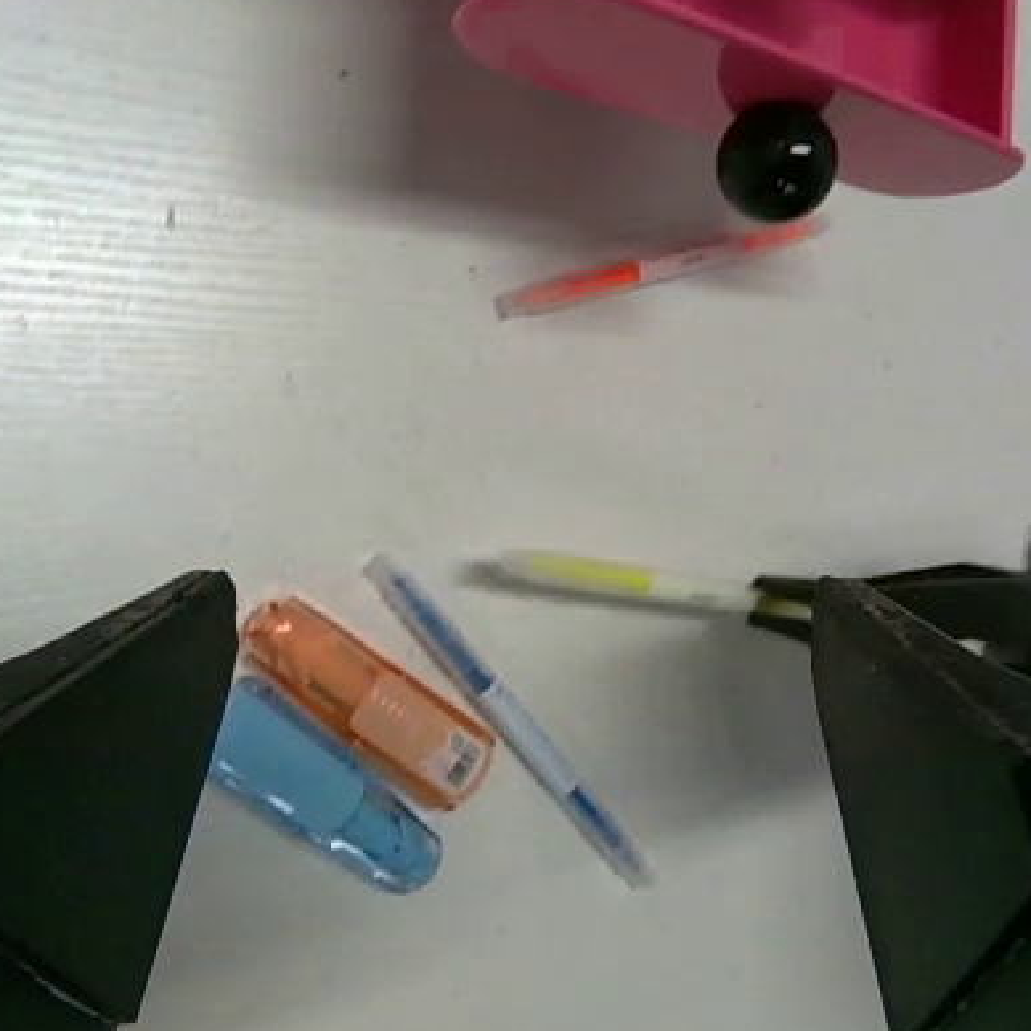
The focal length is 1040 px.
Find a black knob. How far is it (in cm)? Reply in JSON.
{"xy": [777, 160], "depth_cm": 25.6}
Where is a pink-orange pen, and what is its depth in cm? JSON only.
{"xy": [589, 284], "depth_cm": 34.1}
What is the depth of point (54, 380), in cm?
25.6
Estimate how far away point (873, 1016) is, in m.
0.434
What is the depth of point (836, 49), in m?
0.305
